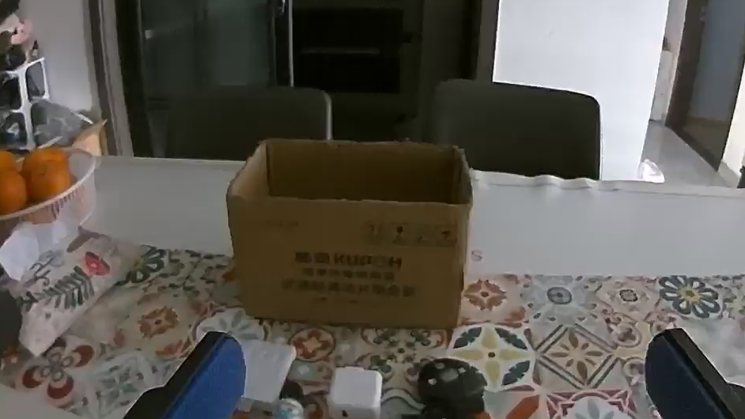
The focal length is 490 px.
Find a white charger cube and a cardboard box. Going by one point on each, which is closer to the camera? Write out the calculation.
White charger cube: pixel (354, 398), depth ≈ 38.2 cm
Cardboard box: pixel (354, 234), depth ≈ 43.8 cm
Depths: 38.2 < 43.8
Closer: white charger cube
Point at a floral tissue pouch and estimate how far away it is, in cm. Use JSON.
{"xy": [64, 284], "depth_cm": 42.4}
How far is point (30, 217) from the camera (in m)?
0.510
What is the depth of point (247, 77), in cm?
173.2
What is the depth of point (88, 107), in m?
1.630
